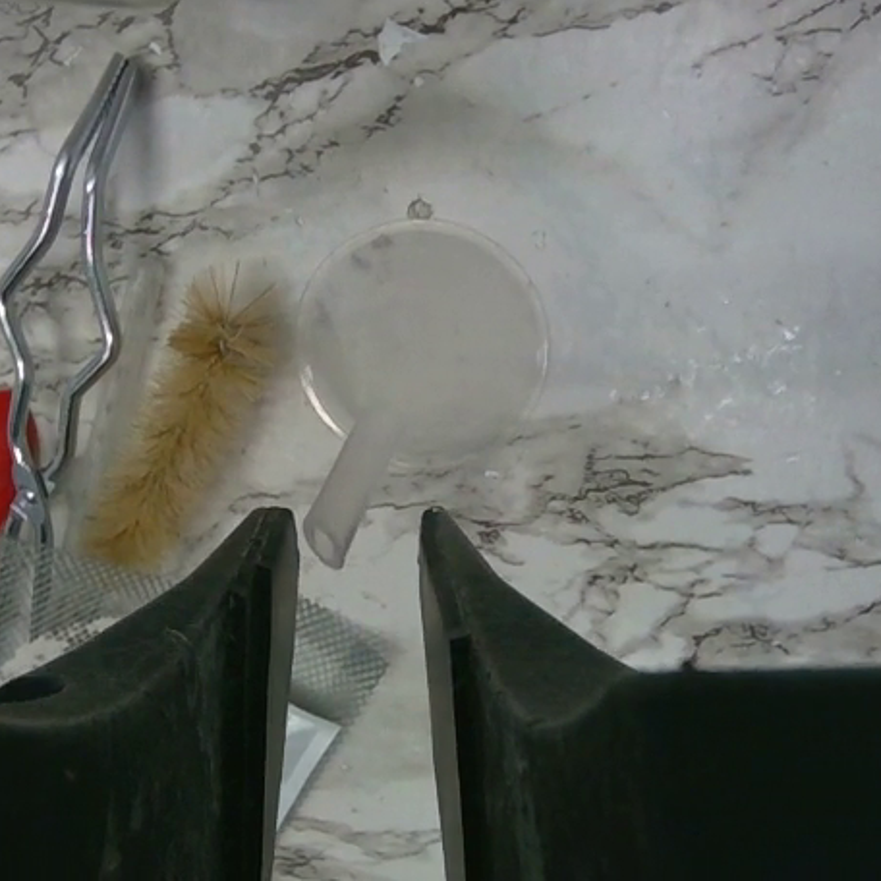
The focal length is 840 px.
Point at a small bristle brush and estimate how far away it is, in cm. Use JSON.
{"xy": [225, 341], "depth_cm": 20.1}
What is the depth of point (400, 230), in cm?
20.0
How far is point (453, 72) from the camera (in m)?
0.186
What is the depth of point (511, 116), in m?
0.187
